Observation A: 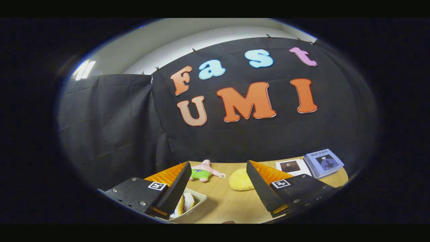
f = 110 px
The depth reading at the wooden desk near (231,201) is 371 mm.
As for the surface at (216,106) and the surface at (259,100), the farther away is the surface at (216,106).
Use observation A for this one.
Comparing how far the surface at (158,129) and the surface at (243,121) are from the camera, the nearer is the surface at (243,121).
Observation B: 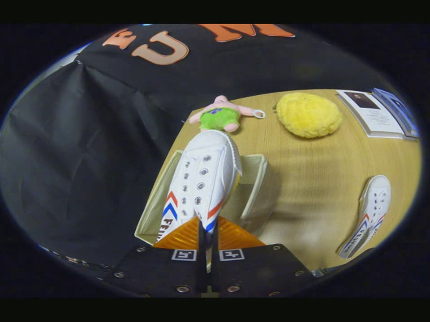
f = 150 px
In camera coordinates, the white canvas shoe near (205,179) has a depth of 133 mm.
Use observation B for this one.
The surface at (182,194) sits 145 mm from the camera.
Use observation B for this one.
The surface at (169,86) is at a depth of 725 mm.
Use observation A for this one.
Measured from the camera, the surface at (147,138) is 932 mm away.
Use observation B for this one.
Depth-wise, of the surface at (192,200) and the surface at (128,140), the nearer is the surface at (192,200).
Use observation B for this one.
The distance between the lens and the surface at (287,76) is 487 mm.
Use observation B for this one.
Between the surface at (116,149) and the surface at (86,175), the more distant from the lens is the surface at (116,149).
